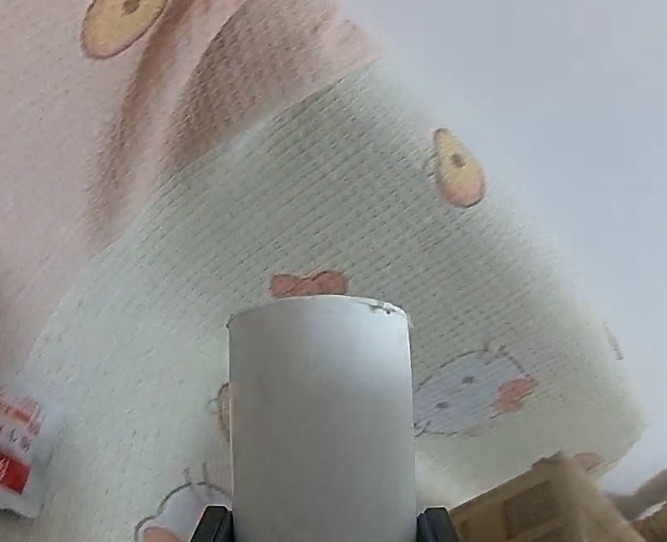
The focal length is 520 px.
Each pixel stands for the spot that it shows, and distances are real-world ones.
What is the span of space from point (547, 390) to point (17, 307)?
44.9 cm

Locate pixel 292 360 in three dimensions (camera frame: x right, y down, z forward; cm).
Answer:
(-0.8, 1.7, 9.9)

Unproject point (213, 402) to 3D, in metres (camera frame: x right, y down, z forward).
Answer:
(-0.089, 0.095, 0.363)

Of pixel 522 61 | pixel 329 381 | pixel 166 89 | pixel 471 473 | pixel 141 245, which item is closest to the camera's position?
pixel 329 381

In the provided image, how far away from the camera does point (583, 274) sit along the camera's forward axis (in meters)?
0.542

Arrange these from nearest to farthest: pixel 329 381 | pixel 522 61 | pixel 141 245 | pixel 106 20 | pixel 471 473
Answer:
pixel 329 381, pixel 106 20, pixel 141 245, pixel 522 61, pixel 471 473

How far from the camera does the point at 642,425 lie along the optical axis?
485 millimetres

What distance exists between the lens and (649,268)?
1.772 feet

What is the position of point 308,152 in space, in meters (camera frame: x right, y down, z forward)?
(-0.017, -0.081, 0.345)

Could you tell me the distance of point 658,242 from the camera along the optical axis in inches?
20.54

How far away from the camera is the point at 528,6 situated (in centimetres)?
40.2

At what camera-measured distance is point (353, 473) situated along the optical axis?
0.094 m

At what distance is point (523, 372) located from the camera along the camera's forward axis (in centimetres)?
44.5

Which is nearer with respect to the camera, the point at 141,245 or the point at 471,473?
the point at 141,245

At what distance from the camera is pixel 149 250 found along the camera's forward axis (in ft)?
1.197

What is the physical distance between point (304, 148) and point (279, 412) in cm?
27.0

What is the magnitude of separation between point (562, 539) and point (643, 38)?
46.4 centimetres

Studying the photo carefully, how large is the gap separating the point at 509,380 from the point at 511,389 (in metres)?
0.012

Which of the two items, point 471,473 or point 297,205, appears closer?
point 297,205

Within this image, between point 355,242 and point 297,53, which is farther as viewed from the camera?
point 355,242

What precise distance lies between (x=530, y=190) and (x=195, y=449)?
0.393 meters

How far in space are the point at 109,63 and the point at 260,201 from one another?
145mm

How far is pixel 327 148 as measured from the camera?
1.127 ft
